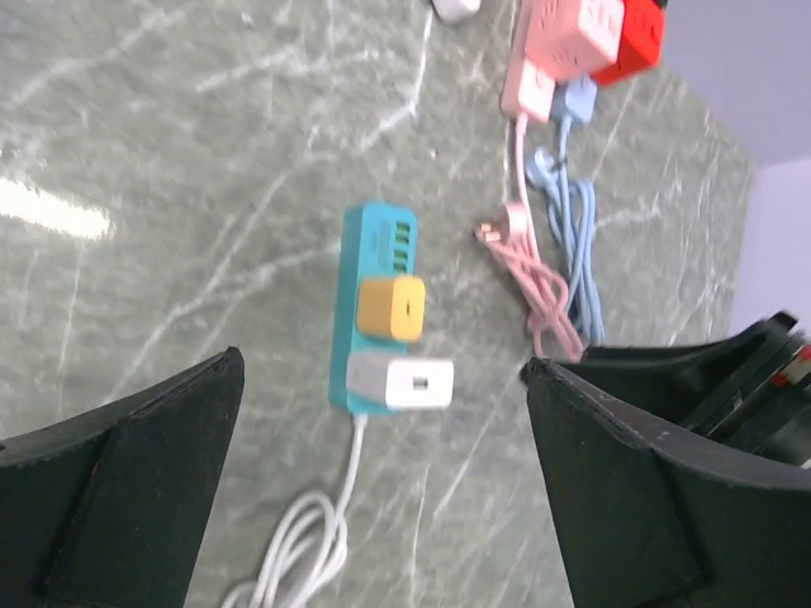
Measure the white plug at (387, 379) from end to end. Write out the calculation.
True size ≈ 7.5 cm
Endpoints: (347, 374), (452, 389)
Apparent size = √((452 − 347)² + (389 − 374)²) = 106 px
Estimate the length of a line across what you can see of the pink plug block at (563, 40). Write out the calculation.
True size ≈ 8.0 cm
Endpoints: (526, 40), (619, 40)
Apparent size = 619 − 526 = 93 px
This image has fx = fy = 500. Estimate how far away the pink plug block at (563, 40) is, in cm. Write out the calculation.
Depth = focal length × true size ÷ apparent size = 500 × 8.0 ÷ 93 = 43.0 cm
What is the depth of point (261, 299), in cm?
35.4
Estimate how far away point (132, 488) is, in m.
0.090
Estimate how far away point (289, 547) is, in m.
0.367
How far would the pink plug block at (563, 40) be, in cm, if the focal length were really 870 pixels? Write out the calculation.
Depth = focal length × true size ÷ apparent size = 870 × 8.0 ÷ 93 = 74.8 cm
